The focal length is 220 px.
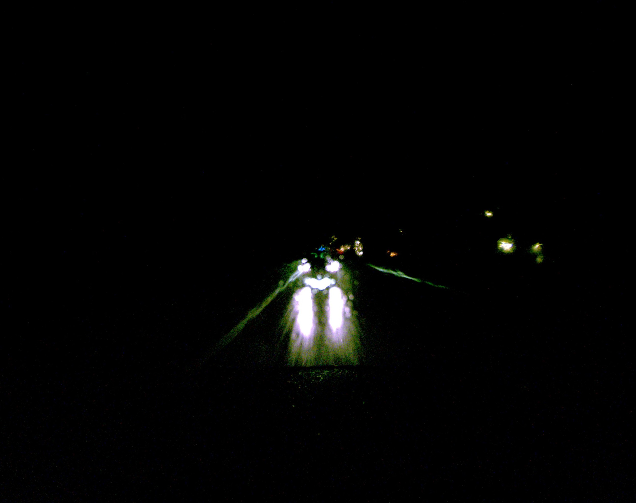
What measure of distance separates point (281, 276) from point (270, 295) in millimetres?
5245

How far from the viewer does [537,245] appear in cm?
7044

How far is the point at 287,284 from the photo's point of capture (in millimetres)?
11009

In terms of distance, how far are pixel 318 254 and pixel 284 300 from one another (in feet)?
16.1

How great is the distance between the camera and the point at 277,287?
9952mm

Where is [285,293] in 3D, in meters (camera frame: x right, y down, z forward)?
(-1.39, 1.62, 9.12)

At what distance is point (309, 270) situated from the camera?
11.1 m

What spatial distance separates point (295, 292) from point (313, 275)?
1.65m

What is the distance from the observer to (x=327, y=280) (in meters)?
10.7

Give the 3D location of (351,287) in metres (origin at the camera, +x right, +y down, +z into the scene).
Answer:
(1.47, 1.51, 10.23)

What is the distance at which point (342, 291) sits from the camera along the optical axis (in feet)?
29.9

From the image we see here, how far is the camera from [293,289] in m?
10.3

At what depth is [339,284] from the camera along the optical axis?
37.2 ft

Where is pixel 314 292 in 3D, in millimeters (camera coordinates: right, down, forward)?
(-227, 1832, 10690)

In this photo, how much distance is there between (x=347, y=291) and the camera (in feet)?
30.1
